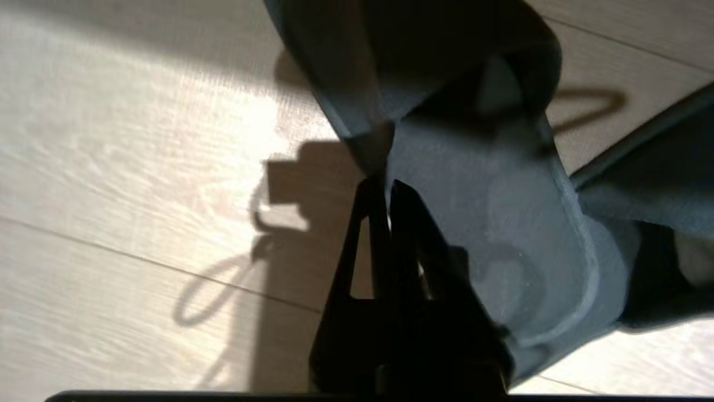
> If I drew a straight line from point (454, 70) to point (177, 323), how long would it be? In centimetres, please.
around 21.5 cm
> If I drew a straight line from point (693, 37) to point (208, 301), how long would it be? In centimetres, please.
around 29.4 cm
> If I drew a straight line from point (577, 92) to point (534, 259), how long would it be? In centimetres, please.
around 8.8 cm
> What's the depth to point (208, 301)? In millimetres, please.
around 217 mm
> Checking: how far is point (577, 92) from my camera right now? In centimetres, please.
around 18.2 cm
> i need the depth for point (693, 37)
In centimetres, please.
around 17.5 cm
